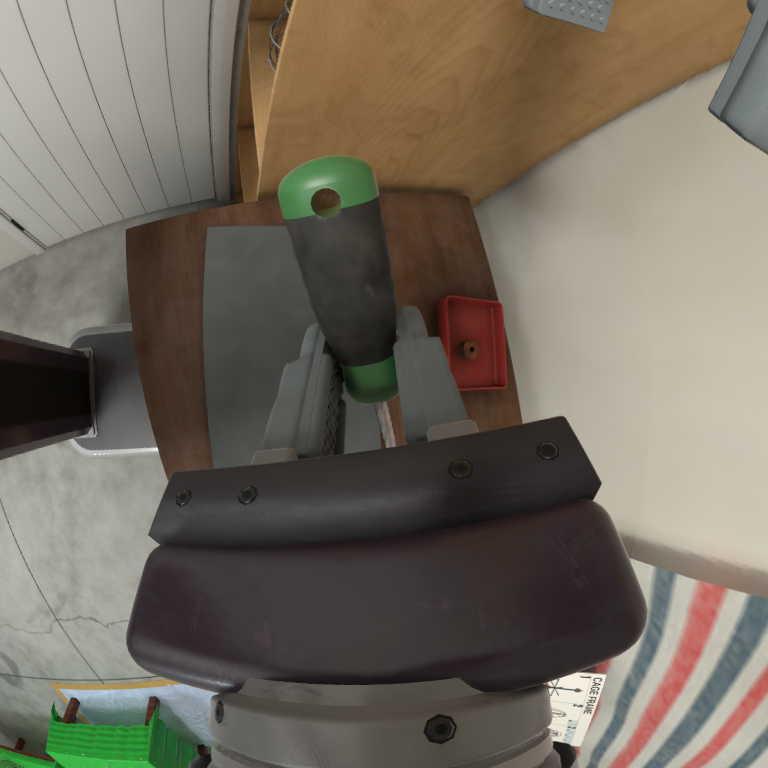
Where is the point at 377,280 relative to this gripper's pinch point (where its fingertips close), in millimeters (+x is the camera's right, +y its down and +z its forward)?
(5, -15, -44)

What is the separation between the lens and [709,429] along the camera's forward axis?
0.333 m

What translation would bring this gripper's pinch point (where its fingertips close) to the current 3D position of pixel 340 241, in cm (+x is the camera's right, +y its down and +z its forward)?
(-0.6, -2.4, -5.6)

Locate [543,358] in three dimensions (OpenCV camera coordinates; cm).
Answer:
(32.3, -5.2, 63.6)

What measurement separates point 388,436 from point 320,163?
0.430ft

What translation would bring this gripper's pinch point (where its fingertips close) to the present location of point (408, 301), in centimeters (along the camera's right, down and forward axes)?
(4.6, -11.0, 36.9)

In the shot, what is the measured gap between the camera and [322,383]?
0.109 metres

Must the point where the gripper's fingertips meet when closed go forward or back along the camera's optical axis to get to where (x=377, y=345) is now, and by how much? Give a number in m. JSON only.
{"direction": "back", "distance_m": 0.026}

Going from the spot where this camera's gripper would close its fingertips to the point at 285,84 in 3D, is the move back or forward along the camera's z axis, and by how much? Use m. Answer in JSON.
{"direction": "forward", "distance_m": 0.080}

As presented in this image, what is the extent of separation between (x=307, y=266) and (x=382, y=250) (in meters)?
0.025

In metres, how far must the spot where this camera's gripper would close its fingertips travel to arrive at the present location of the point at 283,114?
0.320

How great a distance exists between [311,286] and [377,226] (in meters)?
0.029

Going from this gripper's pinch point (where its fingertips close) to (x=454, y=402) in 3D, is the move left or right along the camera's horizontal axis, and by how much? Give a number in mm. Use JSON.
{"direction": "right", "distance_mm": 26}

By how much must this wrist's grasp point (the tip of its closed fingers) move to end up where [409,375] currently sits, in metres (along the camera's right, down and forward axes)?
(0.015, 0.017, -0.049)

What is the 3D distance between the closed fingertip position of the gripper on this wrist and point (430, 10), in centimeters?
30.5

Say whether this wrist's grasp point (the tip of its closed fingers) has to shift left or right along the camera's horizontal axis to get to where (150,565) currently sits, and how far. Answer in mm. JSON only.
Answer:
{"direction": "left", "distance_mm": 40}

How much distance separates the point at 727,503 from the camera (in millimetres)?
302

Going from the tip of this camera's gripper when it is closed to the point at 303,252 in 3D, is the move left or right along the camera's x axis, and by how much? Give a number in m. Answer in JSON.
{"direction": "left", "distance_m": 0.018}

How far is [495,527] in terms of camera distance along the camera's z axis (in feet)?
0.165

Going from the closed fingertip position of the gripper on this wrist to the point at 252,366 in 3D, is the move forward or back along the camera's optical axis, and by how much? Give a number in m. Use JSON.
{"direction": "forward", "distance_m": 0.271}
